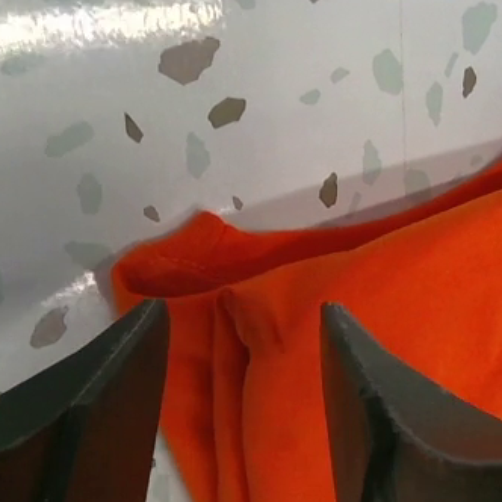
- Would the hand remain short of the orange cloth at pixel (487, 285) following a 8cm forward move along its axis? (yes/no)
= no
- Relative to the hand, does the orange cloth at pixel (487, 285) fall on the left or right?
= right
